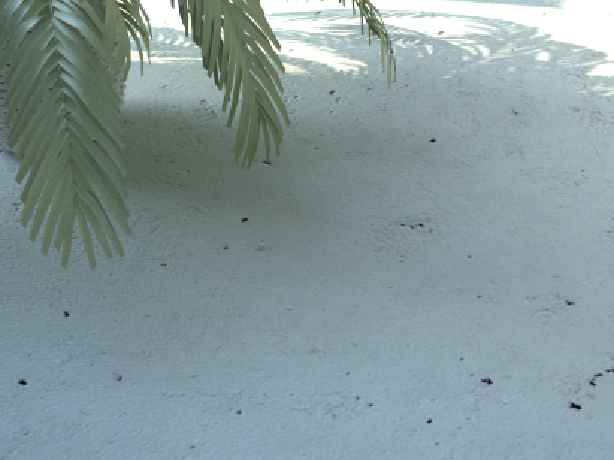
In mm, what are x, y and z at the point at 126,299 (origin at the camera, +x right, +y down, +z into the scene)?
(-244, 96, 1862)

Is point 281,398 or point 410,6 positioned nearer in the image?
point 281,398

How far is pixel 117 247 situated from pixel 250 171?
509mm

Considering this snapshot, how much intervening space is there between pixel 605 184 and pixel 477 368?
1.75 ft

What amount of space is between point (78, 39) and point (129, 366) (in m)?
0.41

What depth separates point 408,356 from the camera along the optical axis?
1.71 meters

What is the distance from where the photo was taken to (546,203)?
2.03m

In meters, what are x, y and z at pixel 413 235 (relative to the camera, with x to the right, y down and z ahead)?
(0.16, 0.01, 1.97)

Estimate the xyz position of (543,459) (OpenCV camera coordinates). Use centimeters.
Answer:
(27, 27, 152)

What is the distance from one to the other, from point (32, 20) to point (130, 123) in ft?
2.17

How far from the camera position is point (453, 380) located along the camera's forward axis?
1663mm

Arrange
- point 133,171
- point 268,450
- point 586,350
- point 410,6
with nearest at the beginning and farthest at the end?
point 268,450, point 586,350, point 133,171, point 410,6

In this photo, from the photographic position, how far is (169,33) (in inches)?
105

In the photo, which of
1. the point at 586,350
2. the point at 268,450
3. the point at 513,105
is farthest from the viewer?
the point at 513,105

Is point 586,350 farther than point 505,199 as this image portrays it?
No

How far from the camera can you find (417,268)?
6.21 feet

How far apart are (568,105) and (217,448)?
1.06 m

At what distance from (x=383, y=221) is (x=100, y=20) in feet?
1.77

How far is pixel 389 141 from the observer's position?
2237 millimetres

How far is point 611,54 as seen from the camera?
251cm

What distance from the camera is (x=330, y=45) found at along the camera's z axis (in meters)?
2.59

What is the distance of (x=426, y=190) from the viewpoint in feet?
6.85

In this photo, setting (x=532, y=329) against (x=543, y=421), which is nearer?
(x=543, y=421)
